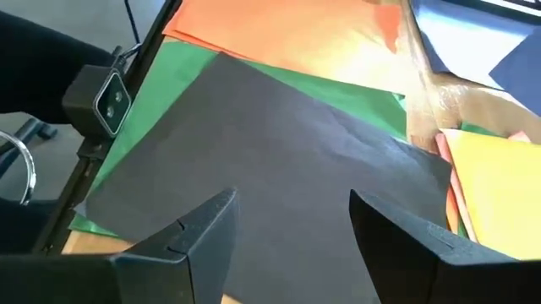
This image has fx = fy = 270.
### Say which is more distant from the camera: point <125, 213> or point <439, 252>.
point <125, 213>

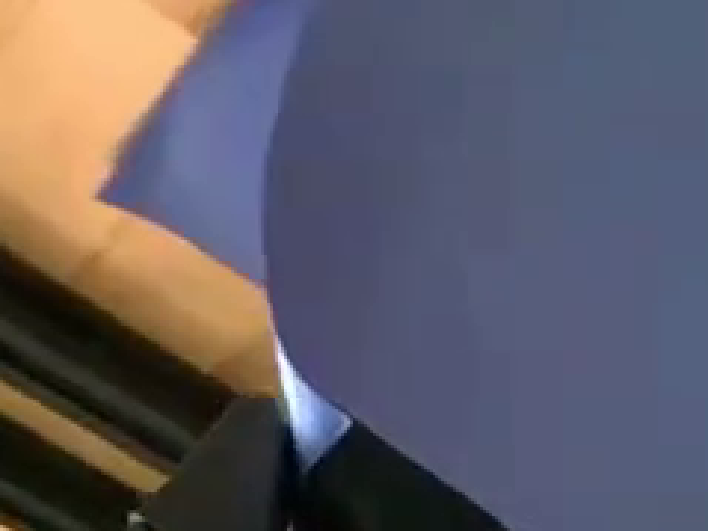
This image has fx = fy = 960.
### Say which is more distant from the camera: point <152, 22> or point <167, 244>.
point <167, 244>

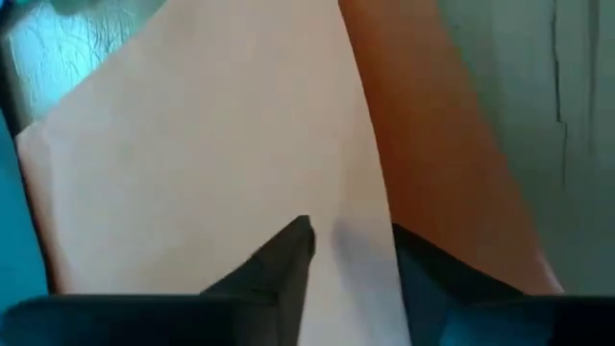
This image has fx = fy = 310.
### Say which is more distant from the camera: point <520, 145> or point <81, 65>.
point <81, 65>

